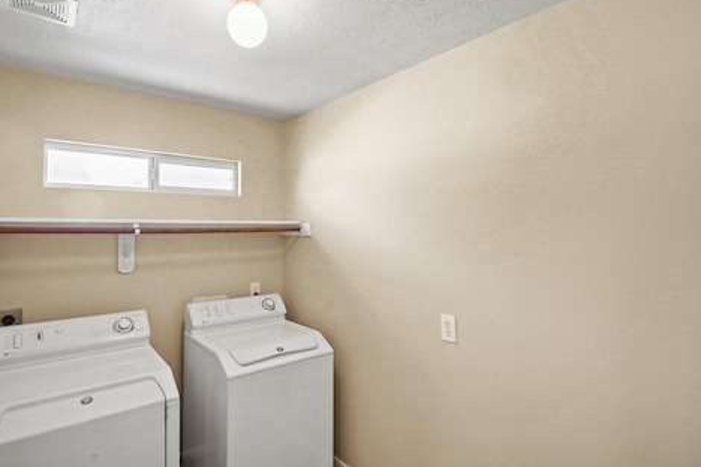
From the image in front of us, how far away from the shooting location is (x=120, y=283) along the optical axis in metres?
2.16

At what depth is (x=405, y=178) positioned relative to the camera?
2.00 metres

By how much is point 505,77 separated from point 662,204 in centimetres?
76

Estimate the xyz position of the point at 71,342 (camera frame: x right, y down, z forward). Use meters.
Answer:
(-1.40, 0.54, 1.78)

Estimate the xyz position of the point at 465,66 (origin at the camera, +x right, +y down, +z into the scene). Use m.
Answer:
(0.52, -0.77, 1.74)

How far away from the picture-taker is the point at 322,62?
74.4 inches

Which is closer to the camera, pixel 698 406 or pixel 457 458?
pixel 698 406

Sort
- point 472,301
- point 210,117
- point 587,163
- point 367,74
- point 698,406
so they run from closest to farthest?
point 698,406, point 587,163, point 472,301, point 367,74, point 210,117

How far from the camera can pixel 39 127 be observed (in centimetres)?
193

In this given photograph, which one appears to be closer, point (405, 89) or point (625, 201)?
point (625, 201)

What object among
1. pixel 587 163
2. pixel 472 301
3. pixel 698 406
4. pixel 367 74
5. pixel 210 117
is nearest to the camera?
pixel 698 406

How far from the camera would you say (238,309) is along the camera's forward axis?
7.96 feet

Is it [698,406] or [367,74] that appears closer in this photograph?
[698,406]

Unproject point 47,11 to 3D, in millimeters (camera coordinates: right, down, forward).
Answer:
(-1173, -857, 1381)

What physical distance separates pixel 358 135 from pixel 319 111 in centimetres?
47

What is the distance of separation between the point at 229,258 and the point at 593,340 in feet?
7.02

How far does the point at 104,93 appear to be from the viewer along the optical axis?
212cm

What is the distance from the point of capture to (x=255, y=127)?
2.76m

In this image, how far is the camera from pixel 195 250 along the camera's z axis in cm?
244

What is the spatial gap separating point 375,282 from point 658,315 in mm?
1254

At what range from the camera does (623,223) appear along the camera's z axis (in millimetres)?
1297

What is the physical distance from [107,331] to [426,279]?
170 cm

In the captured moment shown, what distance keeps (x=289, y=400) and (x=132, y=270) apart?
1227 millimetres
